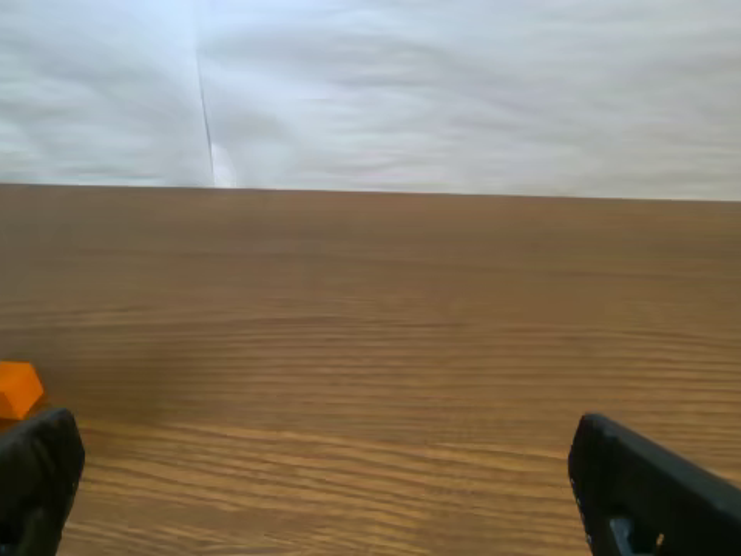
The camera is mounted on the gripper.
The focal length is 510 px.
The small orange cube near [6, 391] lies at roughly 32 cm from the camera.
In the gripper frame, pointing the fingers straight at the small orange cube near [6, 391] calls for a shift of 21 cm to the left and 14 cm down.
